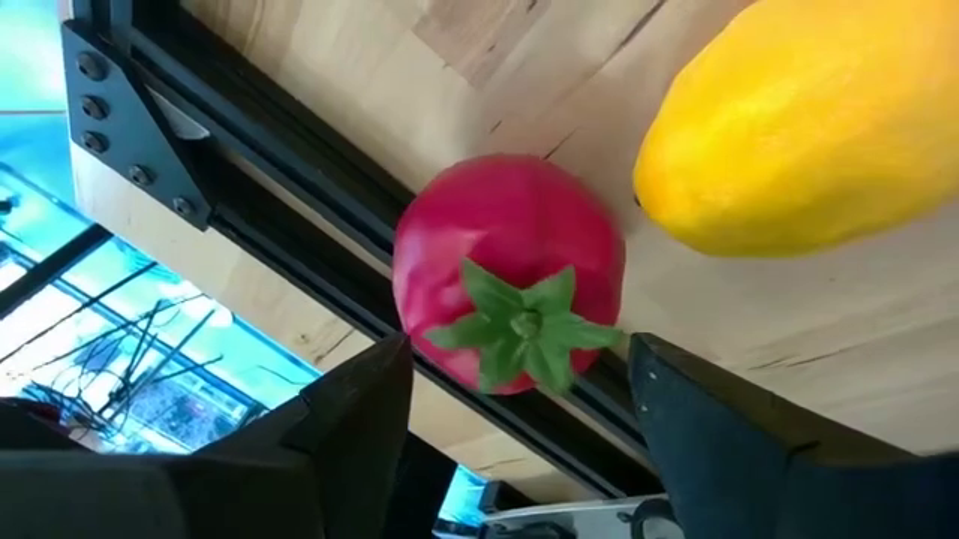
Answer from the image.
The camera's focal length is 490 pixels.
**If this photo were flipped upside down, would the red strawberry at [510, 292] appear above the yellow lemon?
1: yes 2: no**
1

**Moving the yellow lemon the greatest distance sideways to touch a side border, which border, left or right, would it touch?
1: right 2: left**
2

**Would choosing the yellow lemon be an error if the request was for whichever of the yellow lemon and the red strawberry at [510, 292] is further left in the image?
1: no 2: yes**
2

